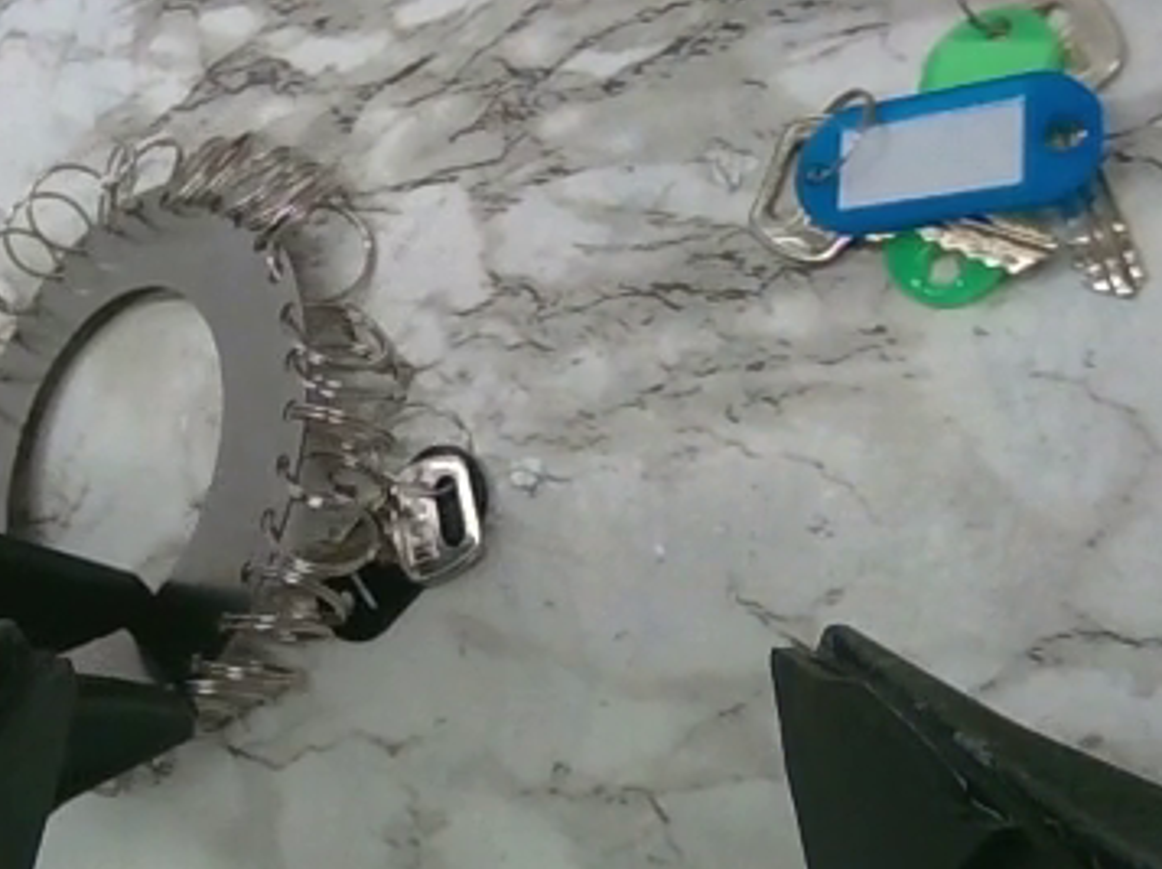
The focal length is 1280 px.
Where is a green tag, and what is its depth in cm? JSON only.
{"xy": [1026, 43], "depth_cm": 20.1}
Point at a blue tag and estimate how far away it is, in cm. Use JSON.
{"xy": [1004, 144], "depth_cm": 19.7}
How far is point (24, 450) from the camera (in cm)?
33.8
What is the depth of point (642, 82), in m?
0.246
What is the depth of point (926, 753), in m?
0.107
